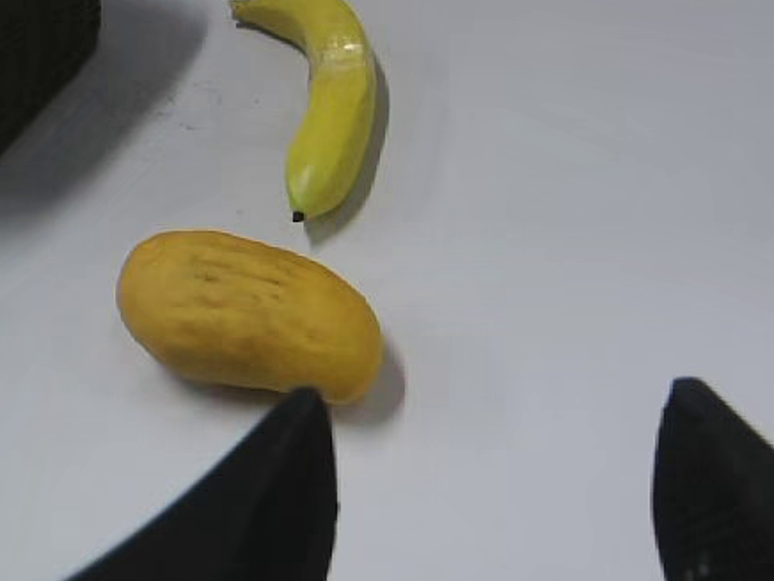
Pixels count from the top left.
Would a small move of the gripper to the camera's left take it farther from the banana?
Answer: No
With respect to the banana, does a rightward slide of the gripper in the camera image move it away from it or toward it?
Answer: Away from it
Turned upside down by a half turn, would the image show the mango in its left half?
Answer: No
